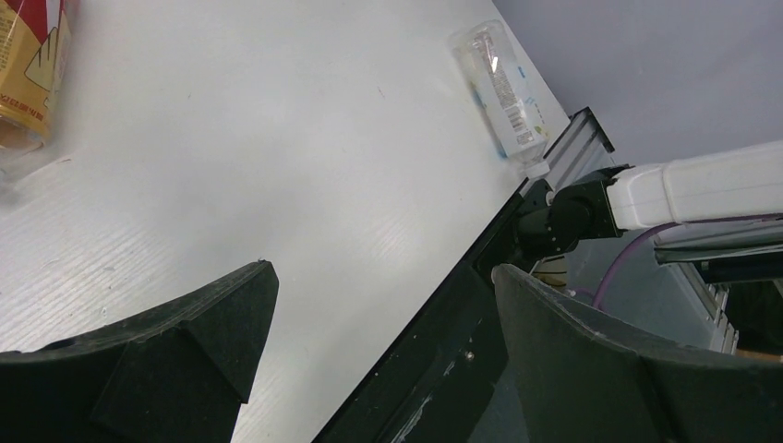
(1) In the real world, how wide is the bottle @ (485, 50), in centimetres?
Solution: 6.0
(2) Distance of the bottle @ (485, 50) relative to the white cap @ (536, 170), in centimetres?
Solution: 16.9
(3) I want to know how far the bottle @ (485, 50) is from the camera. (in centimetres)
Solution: 51.1
